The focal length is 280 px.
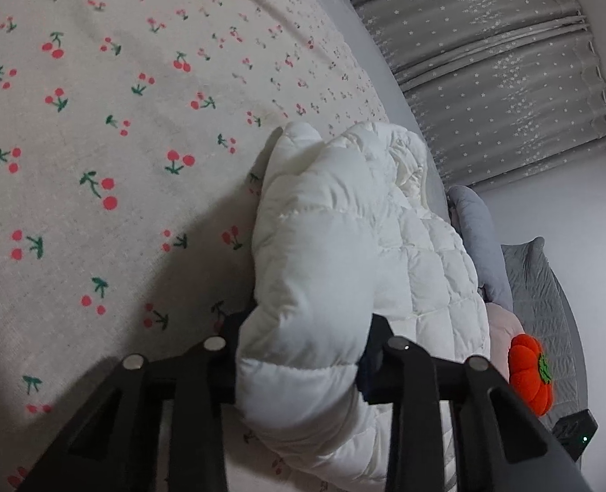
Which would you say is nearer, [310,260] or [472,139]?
[310,260]

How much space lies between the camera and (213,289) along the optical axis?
12.4 cm

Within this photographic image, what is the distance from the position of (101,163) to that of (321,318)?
0.104 metres

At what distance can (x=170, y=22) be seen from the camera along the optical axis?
119mm

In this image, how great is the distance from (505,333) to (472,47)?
7.141 feet

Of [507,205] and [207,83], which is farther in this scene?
[507,205]

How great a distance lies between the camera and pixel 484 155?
201.2 cm

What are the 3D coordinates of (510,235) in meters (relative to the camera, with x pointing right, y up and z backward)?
(1.683, 0.057, -1.758)

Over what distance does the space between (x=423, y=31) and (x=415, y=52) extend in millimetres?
214

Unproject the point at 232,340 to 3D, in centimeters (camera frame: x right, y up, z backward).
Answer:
(-2.3, -3.1, -8.4)

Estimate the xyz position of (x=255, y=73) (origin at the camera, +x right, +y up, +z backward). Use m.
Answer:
(-0.038, 0.135, -0.184)

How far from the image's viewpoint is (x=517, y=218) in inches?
71.02

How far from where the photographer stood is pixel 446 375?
71mm

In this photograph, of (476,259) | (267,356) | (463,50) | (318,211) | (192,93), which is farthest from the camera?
(463,50)

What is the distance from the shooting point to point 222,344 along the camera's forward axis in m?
0.081

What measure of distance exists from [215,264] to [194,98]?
0.095 metres

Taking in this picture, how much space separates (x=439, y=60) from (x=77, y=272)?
2544 millimetres

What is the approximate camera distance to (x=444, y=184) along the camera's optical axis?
2385 mm

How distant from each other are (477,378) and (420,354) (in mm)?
21

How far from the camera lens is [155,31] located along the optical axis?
4.35 inches

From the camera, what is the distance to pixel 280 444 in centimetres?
8.7

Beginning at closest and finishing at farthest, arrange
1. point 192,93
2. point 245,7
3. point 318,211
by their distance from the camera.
point 318,211 < point 192,93 < point 245,7

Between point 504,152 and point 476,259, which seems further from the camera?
point 504,152
